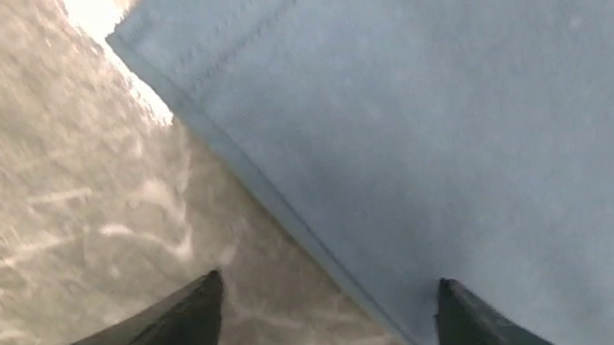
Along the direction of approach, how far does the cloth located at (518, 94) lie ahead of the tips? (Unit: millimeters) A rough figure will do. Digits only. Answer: 35
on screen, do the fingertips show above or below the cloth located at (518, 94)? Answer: below
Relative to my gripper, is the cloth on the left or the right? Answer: right
